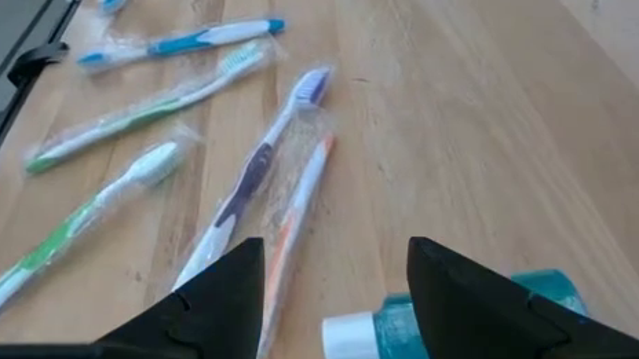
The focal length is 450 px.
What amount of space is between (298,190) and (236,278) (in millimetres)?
154

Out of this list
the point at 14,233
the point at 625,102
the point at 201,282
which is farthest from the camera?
the point at 14,233

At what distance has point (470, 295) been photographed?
7.7cm

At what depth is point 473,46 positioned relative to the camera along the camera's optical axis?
0.922 ft

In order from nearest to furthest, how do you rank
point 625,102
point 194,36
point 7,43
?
1. point 625,102
2. point 194,36
3. point 7,43

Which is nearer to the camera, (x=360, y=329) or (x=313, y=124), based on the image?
(x=360, y=329)

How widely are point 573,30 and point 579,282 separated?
164 millimetres

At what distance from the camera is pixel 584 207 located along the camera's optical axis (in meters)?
0.20

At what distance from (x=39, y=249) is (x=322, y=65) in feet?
0.68

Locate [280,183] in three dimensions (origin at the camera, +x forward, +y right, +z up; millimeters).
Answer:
(243, -22, -2)

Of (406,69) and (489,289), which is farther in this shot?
(406,69)

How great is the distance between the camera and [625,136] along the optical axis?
21.5 cm

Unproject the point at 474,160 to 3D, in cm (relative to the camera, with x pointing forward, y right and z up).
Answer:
(22.6, 7.6, 1.0)

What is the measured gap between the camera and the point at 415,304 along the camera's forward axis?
10.2cm

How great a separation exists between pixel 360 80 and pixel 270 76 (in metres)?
0.07

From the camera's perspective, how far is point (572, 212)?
0.647ft

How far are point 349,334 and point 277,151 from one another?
124 millimetres

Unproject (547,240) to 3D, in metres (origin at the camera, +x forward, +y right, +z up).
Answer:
(0.191, 0.095, -0.025)

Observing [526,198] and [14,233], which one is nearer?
[526,198]

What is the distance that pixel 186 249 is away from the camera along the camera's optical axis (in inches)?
9.08

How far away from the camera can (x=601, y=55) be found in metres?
0.25

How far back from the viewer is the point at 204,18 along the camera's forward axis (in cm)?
38.8

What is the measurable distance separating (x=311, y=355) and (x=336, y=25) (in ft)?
0.78
